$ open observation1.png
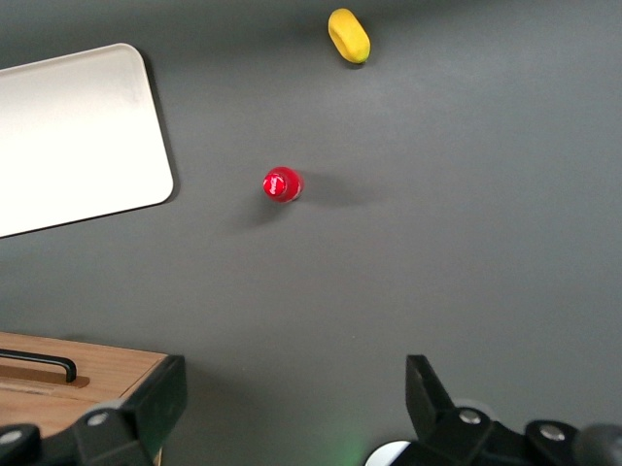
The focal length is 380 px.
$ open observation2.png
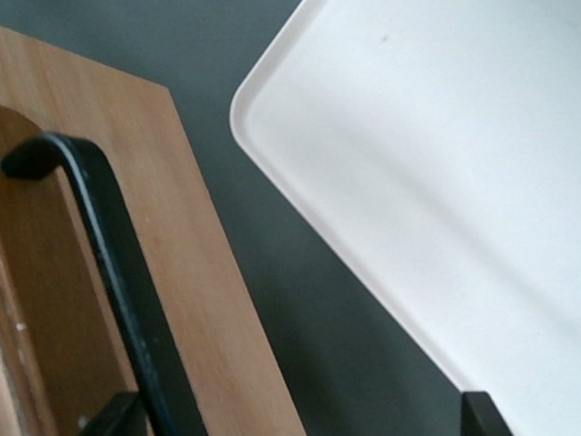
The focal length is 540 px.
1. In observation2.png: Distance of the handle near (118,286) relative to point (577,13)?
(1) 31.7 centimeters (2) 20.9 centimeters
1
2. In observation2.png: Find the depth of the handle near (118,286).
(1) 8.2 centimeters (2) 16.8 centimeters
2
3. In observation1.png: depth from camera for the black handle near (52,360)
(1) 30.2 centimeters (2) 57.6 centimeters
2
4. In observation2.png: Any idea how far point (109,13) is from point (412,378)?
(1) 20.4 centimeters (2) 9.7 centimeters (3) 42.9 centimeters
3
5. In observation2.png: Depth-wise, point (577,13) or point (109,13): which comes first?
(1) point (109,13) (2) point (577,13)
2
